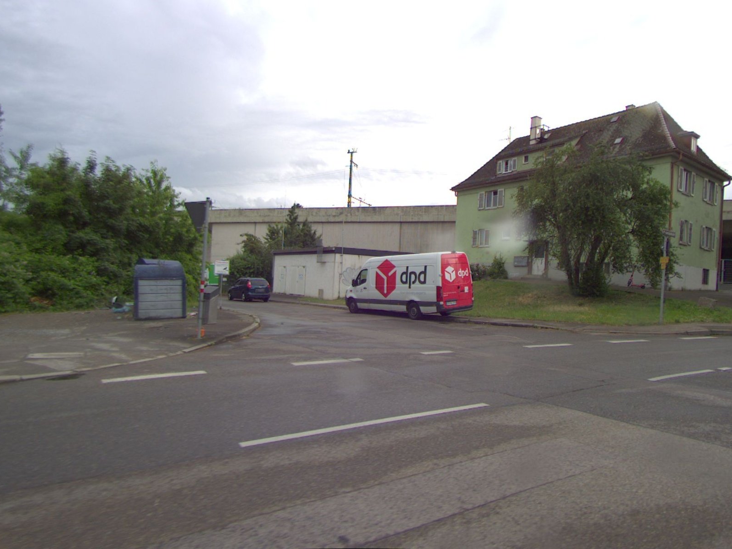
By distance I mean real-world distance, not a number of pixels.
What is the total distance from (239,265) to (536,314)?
30897 mm

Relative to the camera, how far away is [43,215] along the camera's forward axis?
61.8 feet

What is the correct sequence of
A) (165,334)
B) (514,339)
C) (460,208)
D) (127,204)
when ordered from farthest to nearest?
(460,208)
(127,204)
(514,339)
(165,334)

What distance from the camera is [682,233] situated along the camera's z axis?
27.6 m

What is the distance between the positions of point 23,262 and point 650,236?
25.6 m

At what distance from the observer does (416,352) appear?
9.15 metres

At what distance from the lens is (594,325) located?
15067 millimetres

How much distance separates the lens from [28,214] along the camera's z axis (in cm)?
2259

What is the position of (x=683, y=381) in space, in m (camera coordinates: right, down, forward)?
(4.98, 1.62, 7.13)

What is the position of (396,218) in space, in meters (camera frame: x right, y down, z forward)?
(3.67, -6.34, 53.27)

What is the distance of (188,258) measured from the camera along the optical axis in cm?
2407

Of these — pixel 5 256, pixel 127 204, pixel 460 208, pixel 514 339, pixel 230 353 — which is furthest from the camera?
pixel 460 208

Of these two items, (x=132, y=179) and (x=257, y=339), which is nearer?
(x=257, y=339)

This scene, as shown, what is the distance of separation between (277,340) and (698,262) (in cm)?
2985

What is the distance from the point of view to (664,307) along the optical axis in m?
18.8

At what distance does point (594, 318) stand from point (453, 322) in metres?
5.27

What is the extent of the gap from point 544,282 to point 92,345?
23.3 m

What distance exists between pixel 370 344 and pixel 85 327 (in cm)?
725

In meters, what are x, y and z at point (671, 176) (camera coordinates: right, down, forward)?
(17.62, -5.41, 26.27)

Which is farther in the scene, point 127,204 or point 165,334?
point 127,204

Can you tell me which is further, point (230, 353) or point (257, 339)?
point (257, 339)

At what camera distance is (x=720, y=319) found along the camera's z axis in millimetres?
16512

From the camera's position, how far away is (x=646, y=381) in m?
7.07
